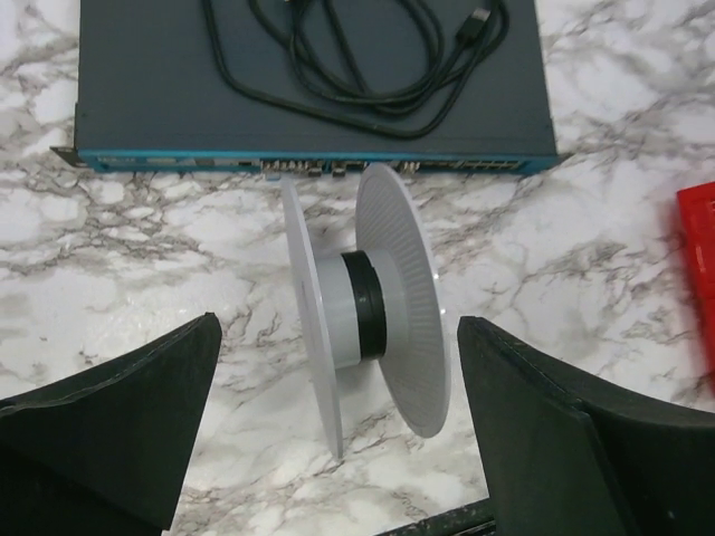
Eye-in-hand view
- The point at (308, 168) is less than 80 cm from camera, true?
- Yes
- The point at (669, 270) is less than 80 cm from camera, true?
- Yes
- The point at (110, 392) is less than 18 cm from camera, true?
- Yes
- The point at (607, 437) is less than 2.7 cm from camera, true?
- No
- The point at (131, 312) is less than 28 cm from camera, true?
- No
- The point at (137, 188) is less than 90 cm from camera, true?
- Yes
